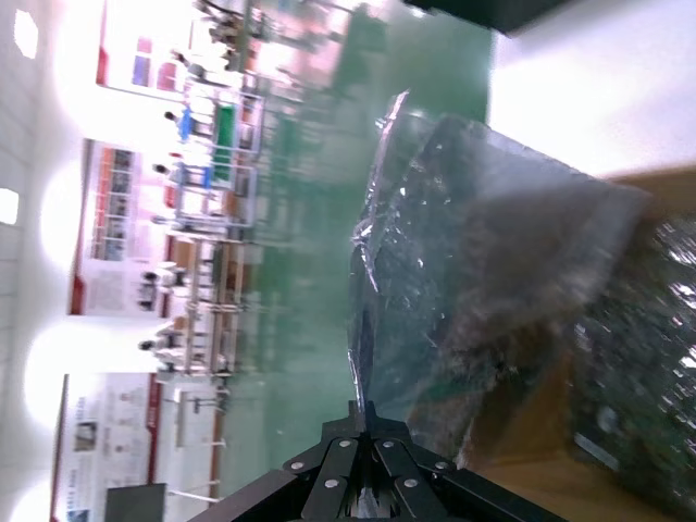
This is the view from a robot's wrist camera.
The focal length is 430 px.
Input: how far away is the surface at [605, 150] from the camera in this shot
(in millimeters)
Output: It's roughly 425 millimeters from the lens.
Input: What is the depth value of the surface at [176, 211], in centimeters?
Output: Around 613.4 centimeters.
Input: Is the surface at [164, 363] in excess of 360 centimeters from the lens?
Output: yes
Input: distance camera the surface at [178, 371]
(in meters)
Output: The surface at [178, 371] sits about 6.470 meters away.
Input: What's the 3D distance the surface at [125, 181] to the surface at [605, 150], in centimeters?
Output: Straight line: 716.2 centimeters.
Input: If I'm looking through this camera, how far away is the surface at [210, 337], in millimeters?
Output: It's roughly 6354 millimeters from the lens.
